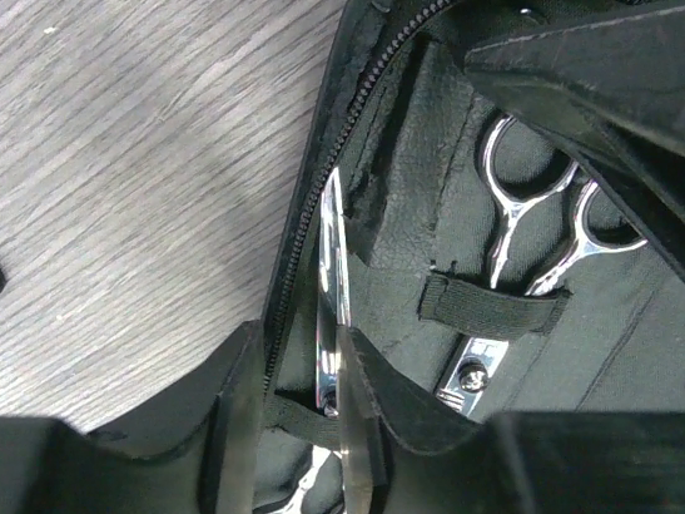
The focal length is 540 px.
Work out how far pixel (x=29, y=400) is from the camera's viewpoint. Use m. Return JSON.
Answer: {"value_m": 0.164}
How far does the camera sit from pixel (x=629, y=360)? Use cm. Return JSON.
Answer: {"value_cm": 17.2}
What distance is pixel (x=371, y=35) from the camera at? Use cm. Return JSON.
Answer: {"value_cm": 11.9}
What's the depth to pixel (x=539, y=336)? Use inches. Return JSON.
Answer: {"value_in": 6.4}
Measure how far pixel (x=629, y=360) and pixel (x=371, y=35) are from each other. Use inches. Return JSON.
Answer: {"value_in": 5.0}
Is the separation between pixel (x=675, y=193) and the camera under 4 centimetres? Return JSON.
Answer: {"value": false}
